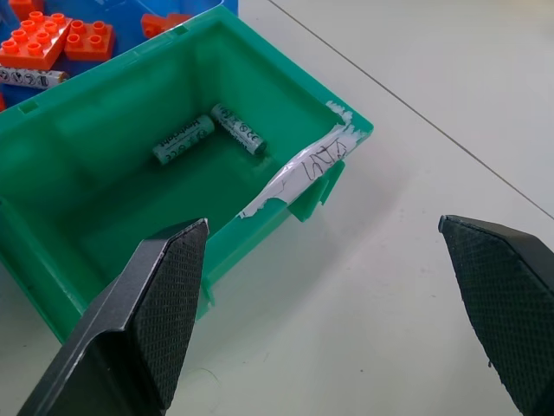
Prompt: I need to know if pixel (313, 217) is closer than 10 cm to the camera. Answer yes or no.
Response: No.

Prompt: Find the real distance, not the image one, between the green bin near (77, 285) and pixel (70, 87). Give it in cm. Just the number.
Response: 10.1

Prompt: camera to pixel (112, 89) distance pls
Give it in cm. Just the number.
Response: 18.6

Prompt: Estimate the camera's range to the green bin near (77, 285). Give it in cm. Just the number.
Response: 15.3

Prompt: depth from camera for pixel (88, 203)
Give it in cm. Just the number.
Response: 22.2

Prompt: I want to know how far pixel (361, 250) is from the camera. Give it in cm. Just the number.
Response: 23.7

